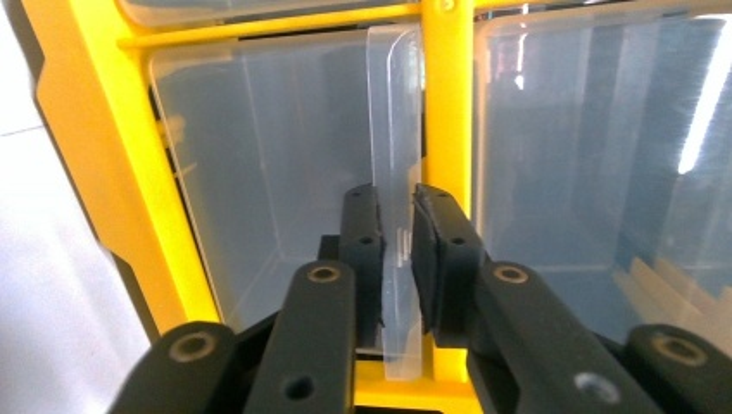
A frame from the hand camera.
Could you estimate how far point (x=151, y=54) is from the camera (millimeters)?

~102 mm

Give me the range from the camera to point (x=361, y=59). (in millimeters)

~89 mm

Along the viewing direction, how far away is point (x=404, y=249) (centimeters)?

~9.8 cm

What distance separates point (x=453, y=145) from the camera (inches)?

~3.4 in

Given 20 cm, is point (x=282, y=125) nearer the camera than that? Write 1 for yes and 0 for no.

1

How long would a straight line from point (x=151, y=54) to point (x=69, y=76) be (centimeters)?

~2.2 cm

